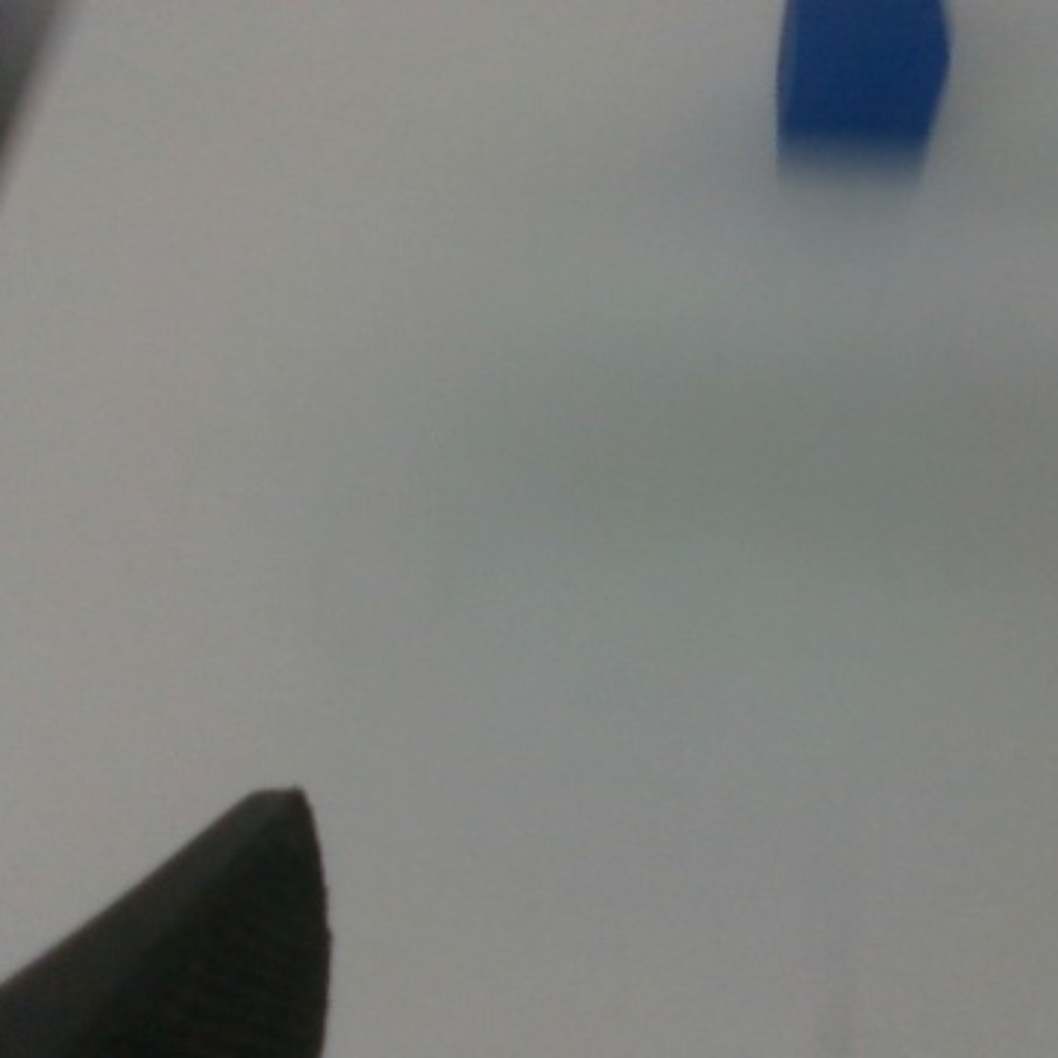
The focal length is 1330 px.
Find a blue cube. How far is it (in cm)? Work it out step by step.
Pixel: (859, 45)
Edge pixels: (780, 76), (944, 76)
Apparent span = 944 - 780 = 164 px
True span ~ 5.3 cm
Depth = focal length * true span / apparent span = 1330 * 5.3 / 164 = 43.0 cm
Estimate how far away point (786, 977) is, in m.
0.326
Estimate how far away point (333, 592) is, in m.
0.376
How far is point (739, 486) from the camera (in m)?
0.398
